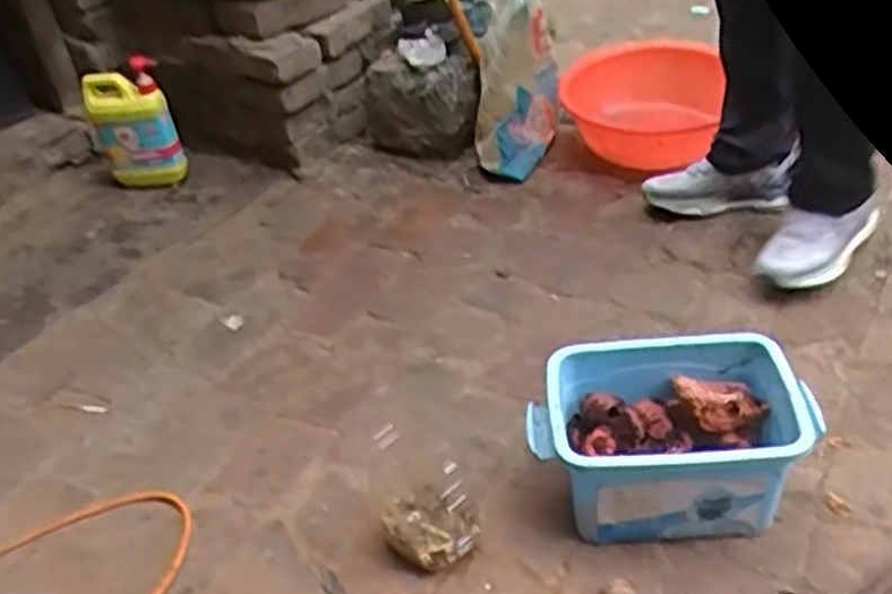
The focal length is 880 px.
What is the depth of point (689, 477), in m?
0.905
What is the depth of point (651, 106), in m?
1.550
